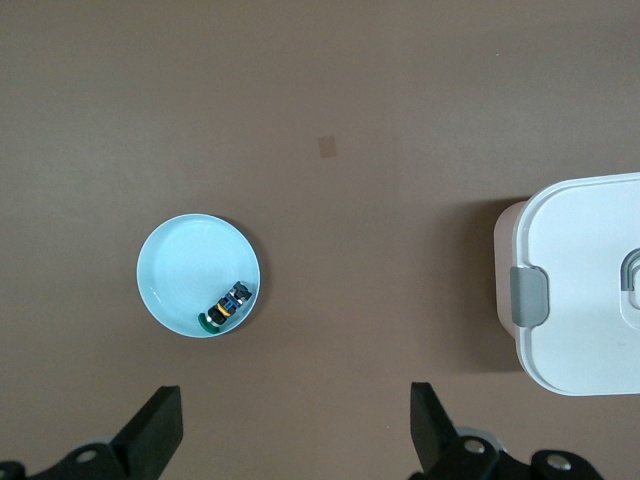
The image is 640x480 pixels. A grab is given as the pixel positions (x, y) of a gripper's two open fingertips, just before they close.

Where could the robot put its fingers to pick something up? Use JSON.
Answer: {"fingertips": [[211, 297], [231, 335]]}

